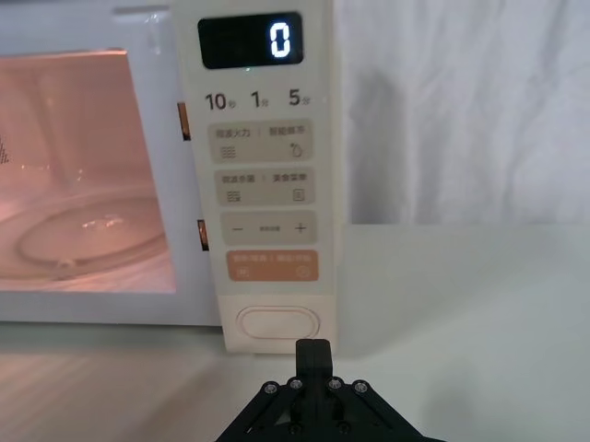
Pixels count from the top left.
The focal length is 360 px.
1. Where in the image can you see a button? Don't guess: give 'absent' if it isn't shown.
<277, 323>
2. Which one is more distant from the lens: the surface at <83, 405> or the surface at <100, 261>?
The surface at <100, 261>.
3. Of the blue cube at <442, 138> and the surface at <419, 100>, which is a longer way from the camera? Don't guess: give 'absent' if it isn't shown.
absent
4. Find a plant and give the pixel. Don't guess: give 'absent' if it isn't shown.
absent
